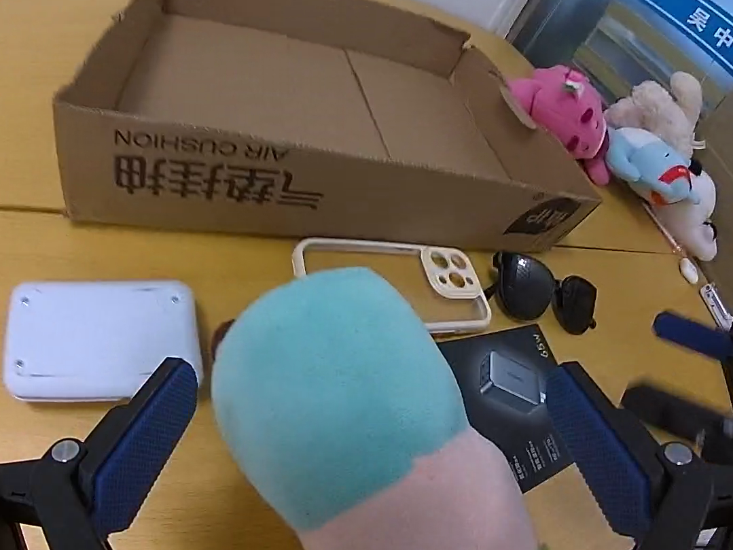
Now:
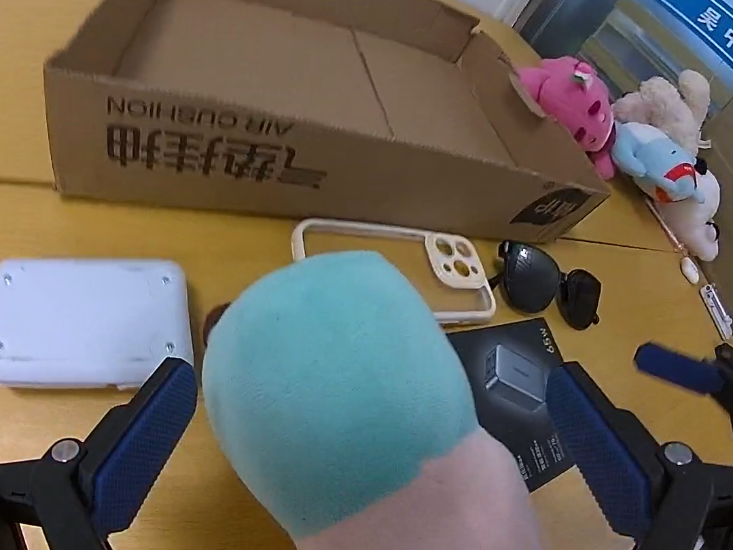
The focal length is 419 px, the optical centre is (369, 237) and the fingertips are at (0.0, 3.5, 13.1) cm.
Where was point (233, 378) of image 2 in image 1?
[239, 387]
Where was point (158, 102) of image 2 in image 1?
[162, 134]
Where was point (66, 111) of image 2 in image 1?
[75, 143]
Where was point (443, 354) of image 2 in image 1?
[434, 361]
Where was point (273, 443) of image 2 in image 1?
[277, 445]
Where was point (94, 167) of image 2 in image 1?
[103, 195]
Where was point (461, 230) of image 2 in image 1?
[456, 243]
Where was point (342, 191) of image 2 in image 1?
[339, 211]
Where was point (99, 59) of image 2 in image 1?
[103, 91]
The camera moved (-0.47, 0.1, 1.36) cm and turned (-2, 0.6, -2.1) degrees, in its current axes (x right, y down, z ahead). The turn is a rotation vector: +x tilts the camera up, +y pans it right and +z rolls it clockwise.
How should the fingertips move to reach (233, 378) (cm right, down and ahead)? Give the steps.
Same point in image 1: (239, 387)
Lens distortion: too large to triangulate
Depth ≈ 11.4 cm
Right of the camera ≈ -4.0 cm
Down from the camera ≈ 4.2 cm
Offset = (right, down, depth) − fingertips = (-4.0, 4.2, 11.4) − (0.0, 3.5, 13.1) = (-4.0, 0.7, -1.7) cm
Between the fingers? maybe
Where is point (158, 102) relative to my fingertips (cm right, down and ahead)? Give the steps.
Same point in image 1: (162, 134)
Lens distortion: too large to triangulate
Depth ≈ 18.2 cm
Right of the camera ≈ -10.5 cm
Down from the camera ≈ -6.7 cm
Offset = (right, down, depth) − fingertips = (-10.5, -6.7, 18.2) − (0.0, 3.5, 13.1) = (-10.5, -10.2, 5.1) cm
Between the fingers? no
